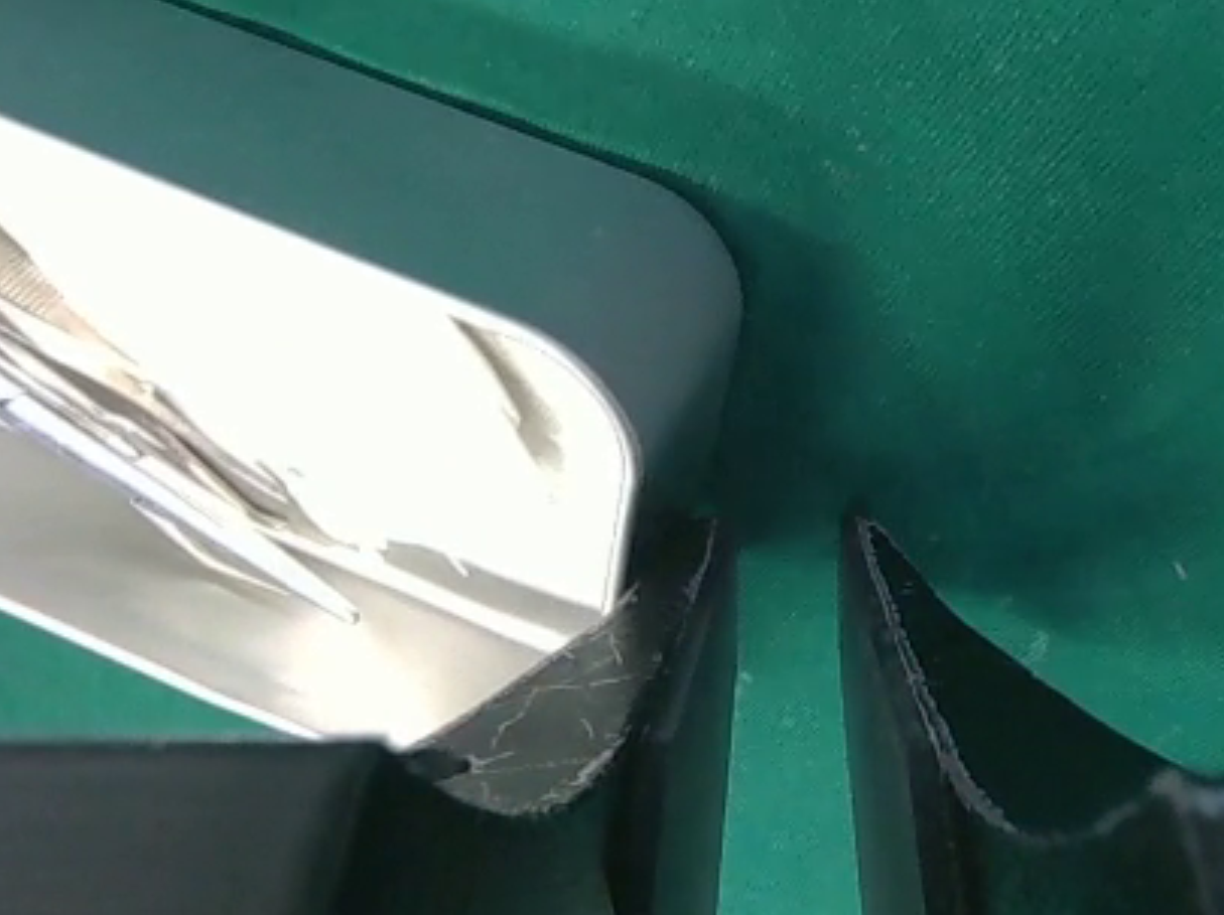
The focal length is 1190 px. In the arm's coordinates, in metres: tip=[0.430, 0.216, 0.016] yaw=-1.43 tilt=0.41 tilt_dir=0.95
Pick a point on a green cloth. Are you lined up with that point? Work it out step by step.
Green cloth: at (1183, 73)
Going straight down, the gripper lands at: (784, 544)
Gap right in the picture: about 0.037 m
Gap up in the picture: about 0.066 m
Picture right, in the arm's axes = (cos(yaw), sin(yaw)) = (cos(-1.43), sin(-1.43)) = (0.140, -0.990)
Picture up, in the arm's axes = (-sin(yaw), cos(yaw)) = (0.990, 0.140)
Move = gap right * picture right + gap up * picture up = 0.037 * (0.140, -0.990) + 0.066 * (0.990, 0.140) = (0.071, -0.027) m
New position = tip + move = (0.430, 0.216) + (0.071, -0.027) = (0.501, 0.189) m
Distance to move = sqrt(0.071^2 + (-0.027)^2) = 0.076 m
Lined up (within 0.02 m)? 0.076 >= 0.02, so no
